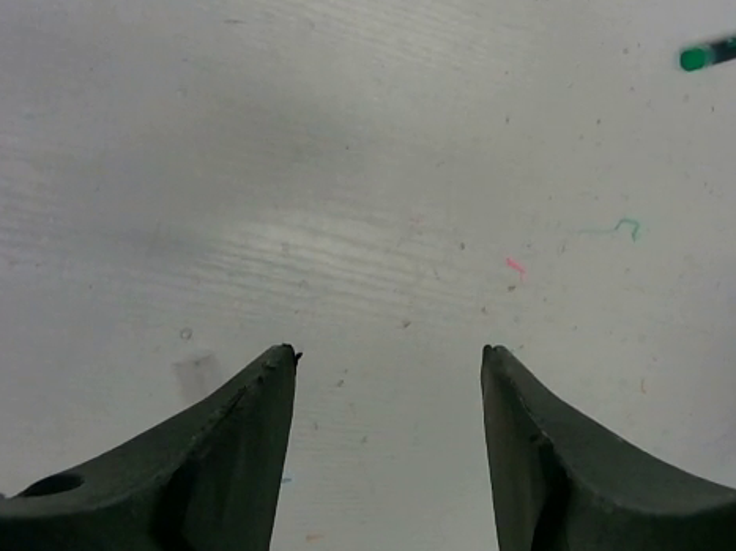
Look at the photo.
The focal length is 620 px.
> How far is the point at (x=180, y=274) from me, looking through this camera? Roughly is fine.
22 centimetres
> What's the z-distance of the point at (x=519, y=488) from the camera? Roughly is fine.
10 centimetres
> I'd like the distance from the camera to the point at (x=57, y=156). Roughly is fine.
20 centimetres
> Is the point at (x=476, y=73) in front of the point at (x=662, y=421), as seen from the camera? Reply YES or NO.
YES
> Length of the straight line joining the point at (x=180, y=274) and the point at (x=57, y=156)? Roughly is fine.
5 centimetres
